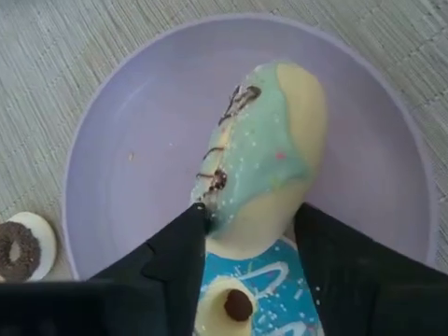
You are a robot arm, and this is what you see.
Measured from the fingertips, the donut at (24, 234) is 18 centimeters away.
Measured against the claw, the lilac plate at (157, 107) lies left.
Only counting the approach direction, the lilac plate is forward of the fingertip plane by 10 centimeters.
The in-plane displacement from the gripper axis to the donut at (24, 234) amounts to 15 centimeters to the left and 6 centimeters down.
